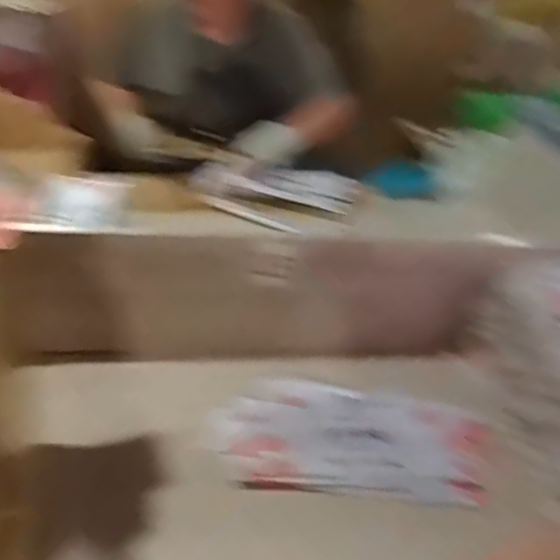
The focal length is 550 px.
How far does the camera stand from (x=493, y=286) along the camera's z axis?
0.770 m

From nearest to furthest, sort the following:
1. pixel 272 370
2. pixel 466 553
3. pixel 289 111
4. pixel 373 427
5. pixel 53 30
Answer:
pixel 466 553
pixel 373 427
pixel 272 370
pixel 289 111
pixel 53 30

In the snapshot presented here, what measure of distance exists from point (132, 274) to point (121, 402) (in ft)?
0.536

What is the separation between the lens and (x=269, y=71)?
1.335 meters

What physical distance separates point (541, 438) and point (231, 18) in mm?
1087

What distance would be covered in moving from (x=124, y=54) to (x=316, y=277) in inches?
44.91

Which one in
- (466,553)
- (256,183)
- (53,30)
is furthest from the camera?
(53,30)

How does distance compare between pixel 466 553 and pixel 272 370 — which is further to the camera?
pixel 272 370

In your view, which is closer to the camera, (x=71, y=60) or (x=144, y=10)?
(x=144, y=10)

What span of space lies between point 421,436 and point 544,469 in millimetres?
148

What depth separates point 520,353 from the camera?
0.752m

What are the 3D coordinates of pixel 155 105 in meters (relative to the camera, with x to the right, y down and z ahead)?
(-0.301, -0.421, 1.340)

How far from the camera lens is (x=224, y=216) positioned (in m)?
1.157

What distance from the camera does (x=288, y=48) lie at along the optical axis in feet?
4.087

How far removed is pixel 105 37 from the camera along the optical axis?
1.581m

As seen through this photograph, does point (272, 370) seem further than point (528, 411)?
Yes

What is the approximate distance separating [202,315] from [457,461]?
39.5 cm

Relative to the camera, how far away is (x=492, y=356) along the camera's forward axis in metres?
0.801

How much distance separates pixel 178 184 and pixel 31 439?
71.7cm

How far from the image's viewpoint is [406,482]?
662mm

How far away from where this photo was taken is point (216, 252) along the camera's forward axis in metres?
0.725

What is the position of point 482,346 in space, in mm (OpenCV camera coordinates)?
(295, 97, 807)

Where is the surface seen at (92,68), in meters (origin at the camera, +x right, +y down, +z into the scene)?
(-0.562, -0.635, 1.665)
